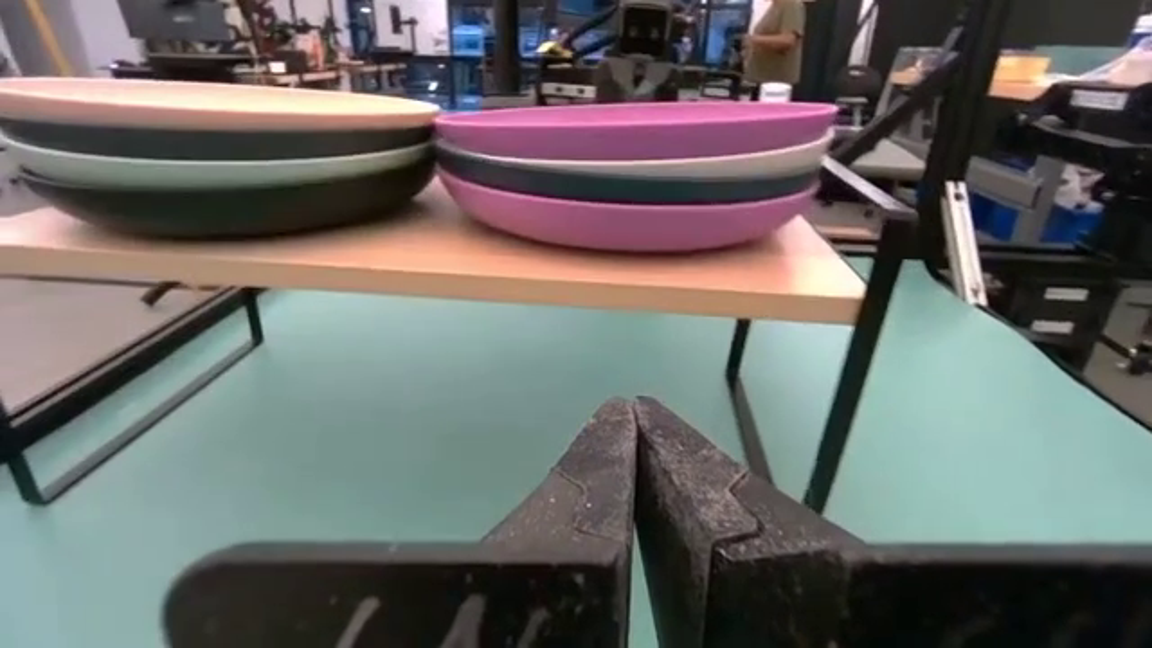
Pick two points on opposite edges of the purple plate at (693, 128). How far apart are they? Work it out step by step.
Actual span: about 16.2 cm
Edges: (442, 136), (829, 126)
Apparent span = sqrt((829 - 442)^2 + (136 - 126)^2) = 387 px
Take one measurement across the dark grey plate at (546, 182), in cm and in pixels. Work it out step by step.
Actual span: about 14.6 cm
Edges: (447, 170), (794, 192)
Apparent span = sqrt((794 - 447)^2 + (192 - 170)^2) = 348 px
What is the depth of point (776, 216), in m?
0.245
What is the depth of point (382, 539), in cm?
29.5
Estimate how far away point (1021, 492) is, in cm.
33.2
